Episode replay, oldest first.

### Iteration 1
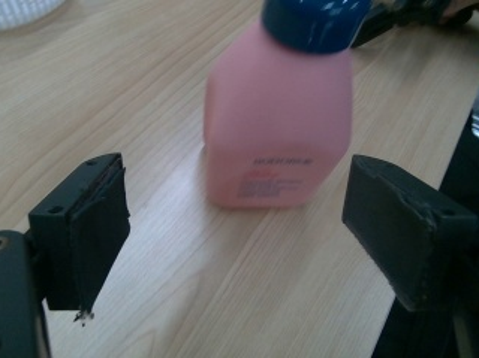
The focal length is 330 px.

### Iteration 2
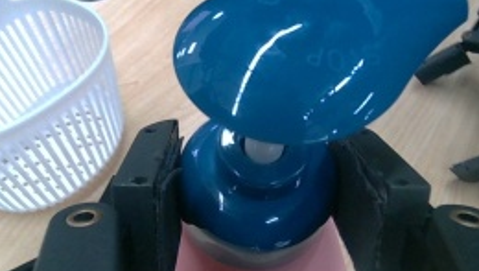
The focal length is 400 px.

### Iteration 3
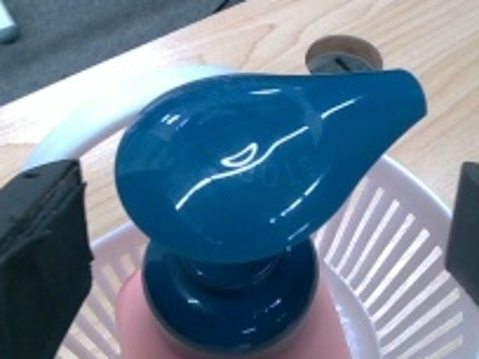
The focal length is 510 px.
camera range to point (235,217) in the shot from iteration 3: 6.6 centimetres
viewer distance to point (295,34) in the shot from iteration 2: 6.3 centimetres
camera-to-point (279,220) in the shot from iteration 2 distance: 8.7 centimetres
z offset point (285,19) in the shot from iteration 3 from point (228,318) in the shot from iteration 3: 25.3 centimetres
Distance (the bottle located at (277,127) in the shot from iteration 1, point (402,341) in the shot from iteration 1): 15.8 centimetres
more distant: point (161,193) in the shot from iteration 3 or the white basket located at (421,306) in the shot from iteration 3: the white basket located at (421,306) in the shot from iteration 3
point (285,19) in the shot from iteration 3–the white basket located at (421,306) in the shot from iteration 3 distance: 23.6 centimetres
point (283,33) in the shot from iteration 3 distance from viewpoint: 34.5 centimetres
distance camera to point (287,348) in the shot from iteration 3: 11.4 centimetres
